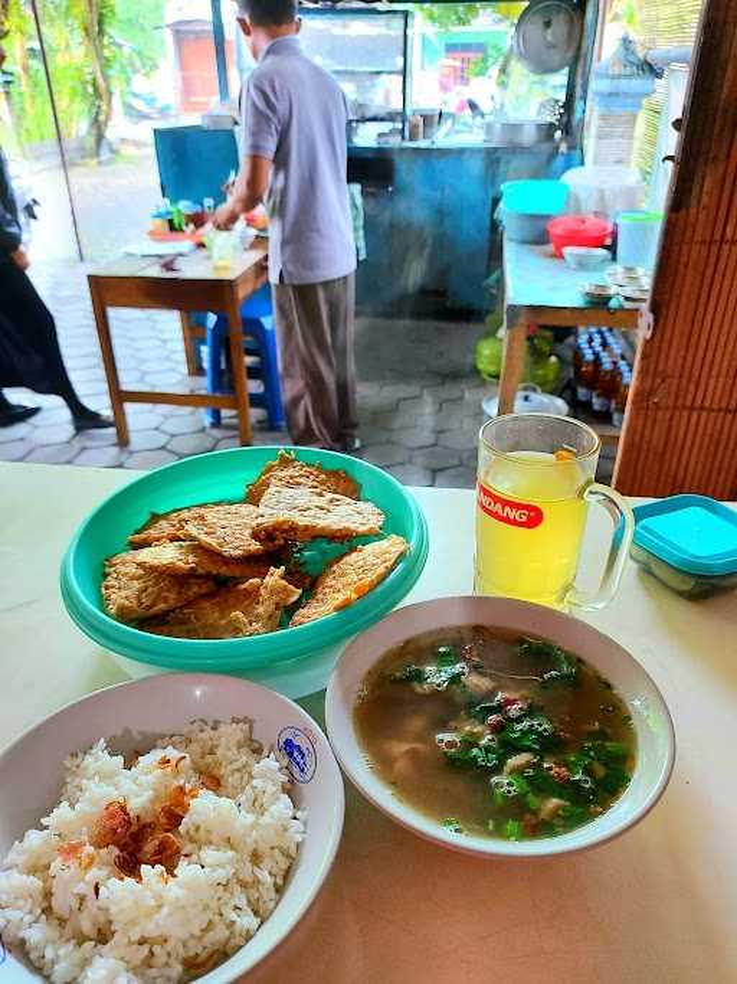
Q1. quick check: the condiment bottle at 621,398 or the stainless steel pot at 518,133 closer to cam?
Options: the stainless steel pot | the condiment bottle
A1. the condiment bottle

Q2. What's the range from the camera to the surface at 311,150?
Options: 3.47m | 6.07m | 1.99m | 1.14m
A2. 3.47m

Q3. If I'm looking through this camera, how far away is the surface at 547,712?
Options: 1.79m | 0.90m
A3. 1.79m

